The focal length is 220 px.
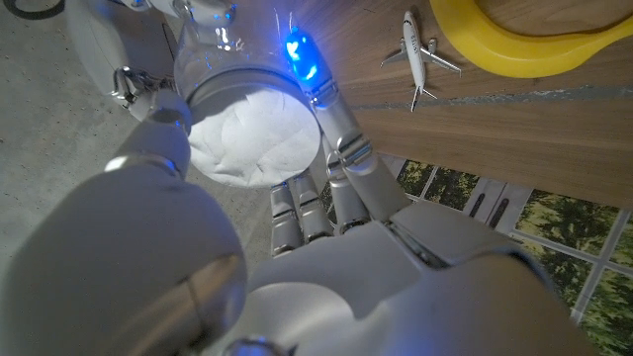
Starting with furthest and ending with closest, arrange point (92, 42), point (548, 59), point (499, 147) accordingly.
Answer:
point (499, 147)
point (548, 59)
point (92, 42)

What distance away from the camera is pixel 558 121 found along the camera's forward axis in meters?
0.29

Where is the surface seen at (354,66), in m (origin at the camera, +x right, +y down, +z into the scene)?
(0.090, -0.224, 0.463)

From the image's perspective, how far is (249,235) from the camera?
0.98m

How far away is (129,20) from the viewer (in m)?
0.17

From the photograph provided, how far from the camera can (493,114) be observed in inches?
13.73

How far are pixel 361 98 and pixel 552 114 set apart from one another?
13.75 inches

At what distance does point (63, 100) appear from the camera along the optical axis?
2.099 feet

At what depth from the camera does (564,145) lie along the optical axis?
0.32m

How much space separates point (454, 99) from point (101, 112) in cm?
94.0

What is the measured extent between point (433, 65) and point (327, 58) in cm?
23.6

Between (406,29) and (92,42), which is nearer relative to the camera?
(92,42)

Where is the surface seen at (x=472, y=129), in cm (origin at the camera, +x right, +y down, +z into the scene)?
(29.7, -9.2, 40.9)

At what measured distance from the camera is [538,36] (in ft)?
0.74

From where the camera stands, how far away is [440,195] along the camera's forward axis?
59.9cm

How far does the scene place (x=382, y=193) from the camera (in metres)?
0.10

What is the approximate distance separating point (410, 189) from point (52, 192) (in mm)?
1088

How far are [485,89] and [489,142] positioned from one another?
0.14 meters

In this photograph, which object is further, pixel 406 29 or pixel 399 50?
pixel 399 50

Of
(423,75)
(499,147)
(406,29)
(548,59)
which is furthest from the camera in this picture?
(499,147)

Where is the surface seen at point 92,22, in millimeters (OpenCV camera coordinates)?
(-157, -106, 159)

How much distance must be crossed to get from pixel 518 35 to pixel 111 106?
3.147 ft
